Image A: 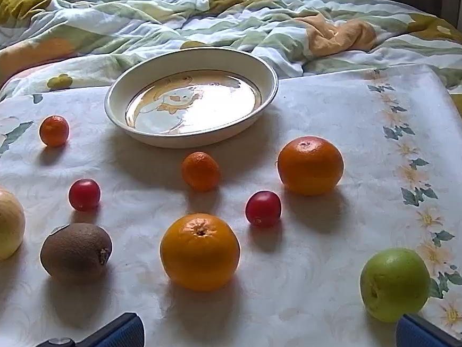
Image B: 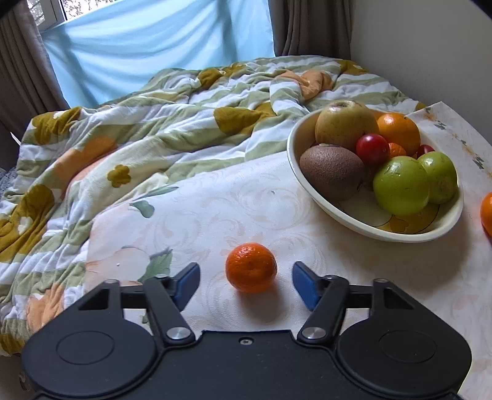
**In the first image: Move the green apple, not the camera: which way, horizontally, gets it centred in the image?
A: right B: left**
B

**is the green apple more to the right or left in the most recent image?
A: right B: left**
A

